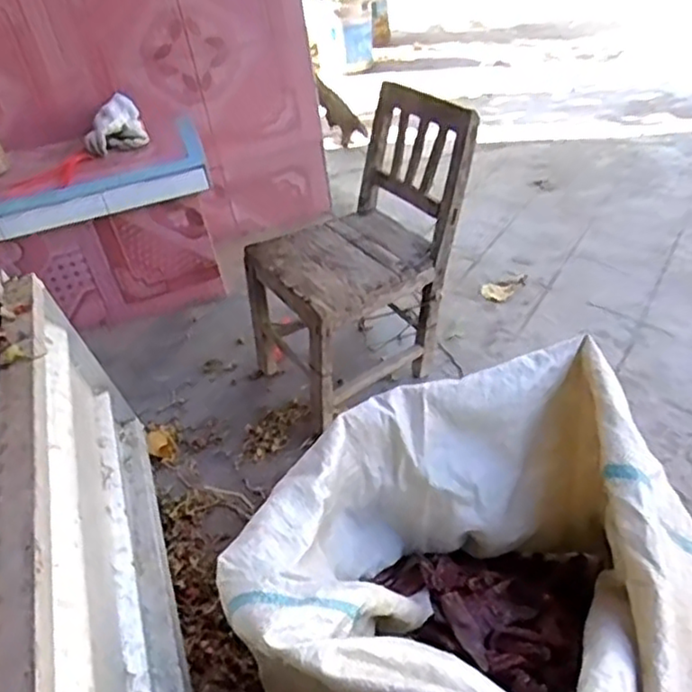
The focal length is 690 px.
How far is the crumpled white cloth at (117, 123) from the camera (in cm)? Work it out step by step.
Opposite edges: (84, 142), (142, 120)
Actual span: about 15.5 cm
Apparent span = sqrt((142 - 84)^2 + (142 - 120)^2) = 62 px
Depth = focal length * actual span / apparent span = 690 * 15.5 / 62 = 172.5 cm
